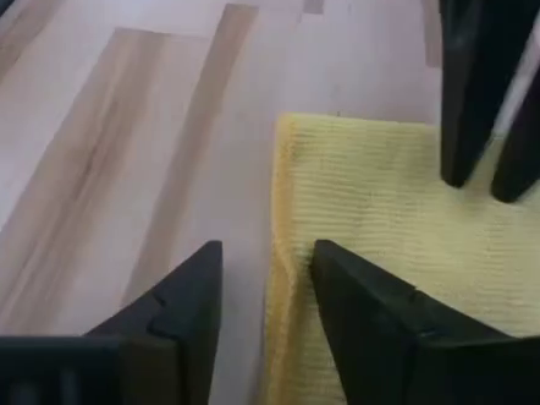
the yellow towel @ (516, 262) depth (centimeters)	11.0
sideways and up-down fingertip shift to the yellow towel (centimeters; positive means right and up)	+6.9, -0.3
